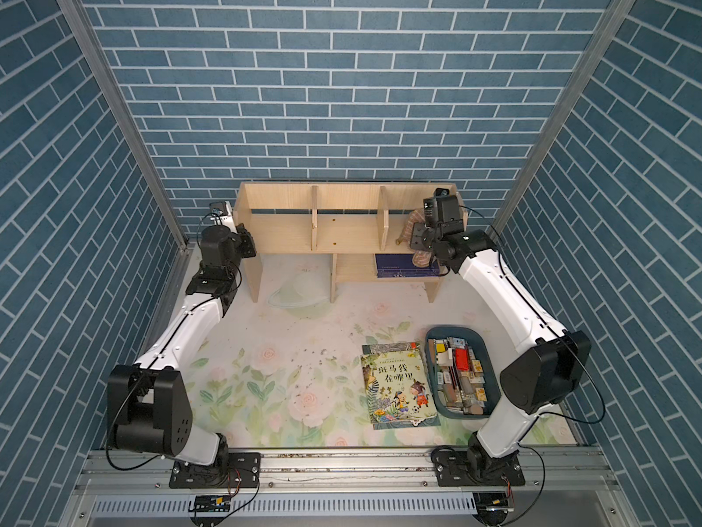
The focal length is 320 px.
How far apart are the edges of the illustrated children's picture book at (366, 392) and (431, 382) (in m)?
0.178
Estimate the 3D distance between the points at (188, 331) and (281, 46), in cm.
69.7
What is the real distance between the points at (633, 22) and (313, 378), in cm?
111.1
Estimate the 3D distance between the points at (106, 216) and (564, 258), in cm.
123.4
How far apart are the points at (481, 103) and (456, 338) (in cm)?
65.9
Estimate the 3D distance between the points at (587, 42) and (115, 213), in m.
1.266
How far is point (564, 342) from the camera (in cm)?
48.6
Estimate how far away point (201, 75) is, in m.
0.826
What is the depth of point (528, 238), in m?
1.054
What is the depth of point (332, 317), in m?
1.025
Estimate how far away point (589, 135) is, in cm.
80.6
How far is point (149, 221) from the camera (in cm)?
105.7
